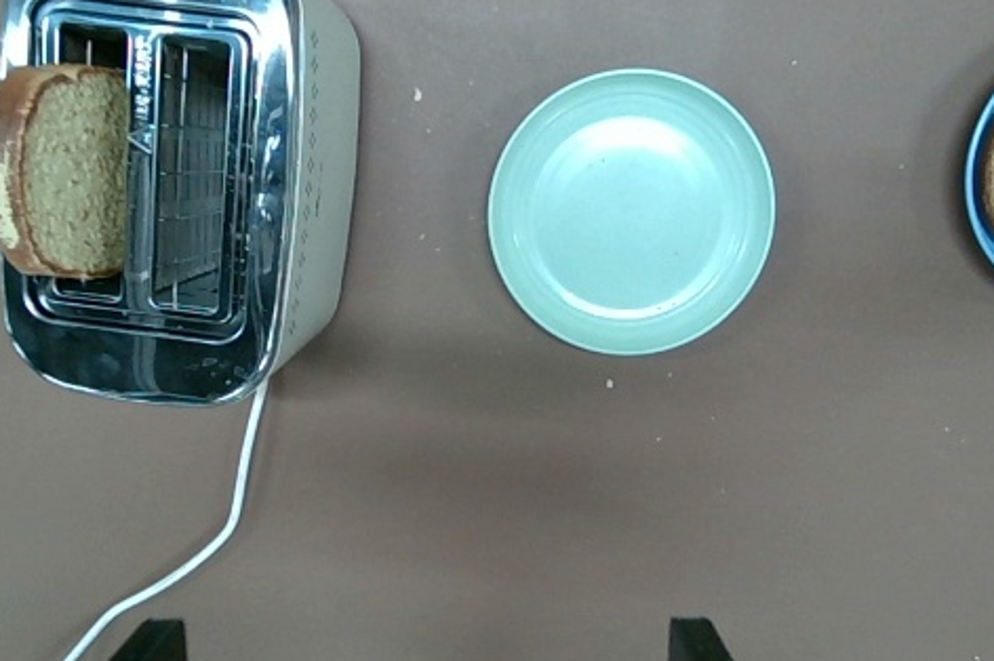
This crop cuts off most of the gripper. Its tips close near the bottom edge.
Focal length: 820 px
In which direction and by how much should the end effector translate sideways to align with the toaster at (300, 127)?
From here, 8.4 cm left.

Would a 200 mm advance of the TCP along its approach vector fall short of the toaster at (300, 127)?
yes

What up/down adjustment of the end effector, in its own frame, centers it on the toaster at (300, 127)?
Move the gripper 14.2 cm up.

